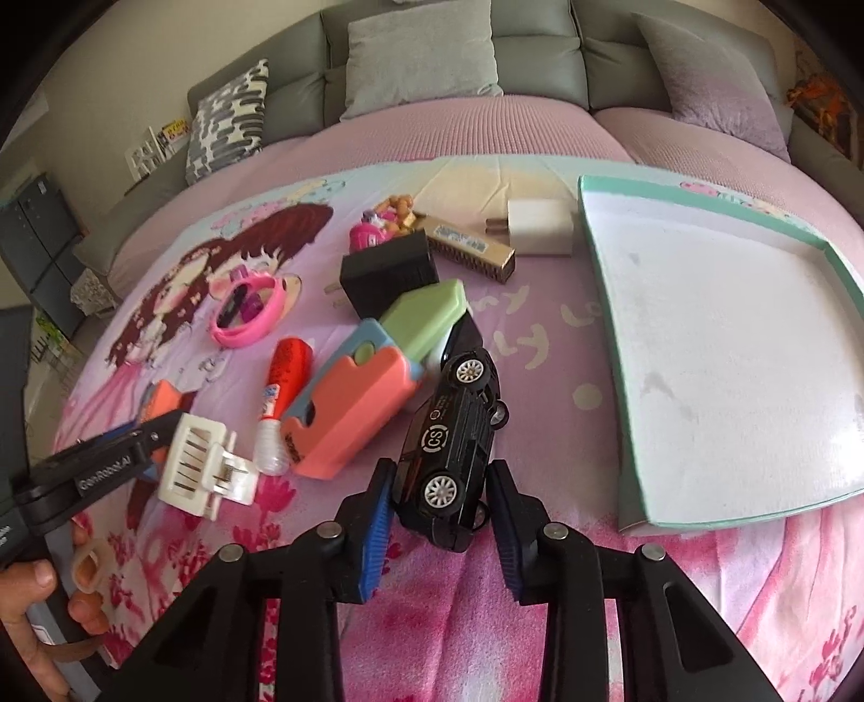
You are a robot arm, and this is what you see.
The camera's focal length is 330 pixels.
Would you mind estimating how wide the black toy car is? Tell me briefly. Answer: I'd say 3 centimetres.
How far does the black toy car lie from the point of view of this shot? Tell me briefly. Answer: It's roughly 10 centimetres from the lens.
Say how far the white tray at column 682, row 313 is from the black toy car at column 448, row 442. Tell me briefly. Answer: ~15 centimetres
